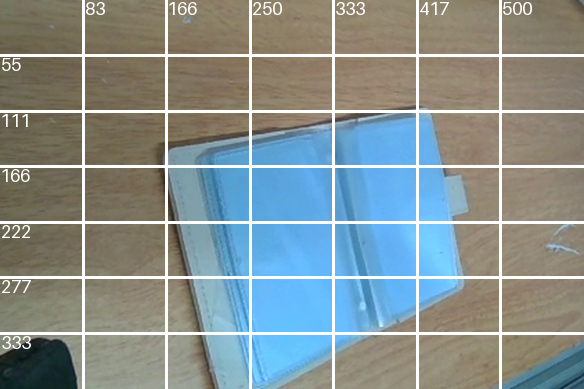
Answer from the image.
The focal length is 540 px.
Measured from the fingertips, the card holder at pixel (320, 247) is 14.5 centimetres away.
